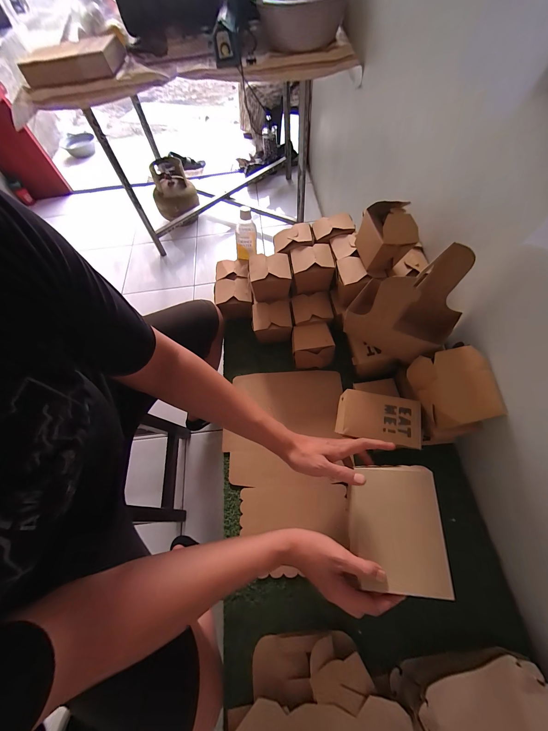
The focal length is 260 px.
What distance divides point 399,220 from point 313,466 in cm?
49.1

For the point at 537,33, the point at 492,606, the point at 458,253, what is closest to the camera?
the point at 458,253

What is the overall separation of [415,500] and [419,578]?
9.9 cm

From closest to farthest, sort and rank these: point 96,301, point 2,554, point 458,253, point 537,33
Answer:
1. point 2,554
2. point 96,301
3. point 458,253
4. point 537,33

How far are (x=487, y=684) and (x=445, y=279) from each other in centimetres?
62.5

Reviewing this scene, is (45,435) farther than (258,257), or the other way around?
(258,257)

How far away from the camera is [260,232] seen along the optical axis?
1678 mm

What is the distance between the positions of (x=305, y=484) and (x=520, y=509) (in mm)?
384

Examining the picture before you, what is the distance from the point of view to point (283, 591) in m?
0.484

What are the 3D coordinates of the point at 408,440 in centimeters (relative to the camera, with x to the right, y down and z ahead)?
(25.1, 14.1, 48.9)

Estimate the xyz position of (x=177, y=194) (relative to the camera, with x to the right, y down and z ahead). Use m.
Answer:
(-0.566, -0.999, 1.539)

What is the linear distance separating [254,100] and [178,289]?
149.9cm

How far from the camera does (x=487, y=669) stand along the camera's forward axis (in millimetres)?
397

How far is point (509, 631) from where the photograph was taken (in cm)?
42.1

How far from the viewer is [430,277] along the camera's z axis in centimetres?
44.7

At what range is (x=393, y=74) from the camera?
0.854 m

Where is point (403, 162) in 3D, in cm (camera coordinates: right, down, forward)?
(60.8, -95.4, 123.3)

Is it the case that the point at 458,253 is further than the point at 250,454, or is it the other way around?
the point at 250,454

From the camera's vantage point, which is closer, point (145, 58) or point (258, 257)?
point (258, 257)

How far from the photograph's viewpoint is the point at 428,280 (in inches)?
17.99

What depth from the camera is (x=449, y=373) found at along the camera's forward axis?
457 mm

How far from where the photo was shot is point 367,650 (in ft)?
1.428

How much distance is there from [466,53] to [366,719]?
1523mm
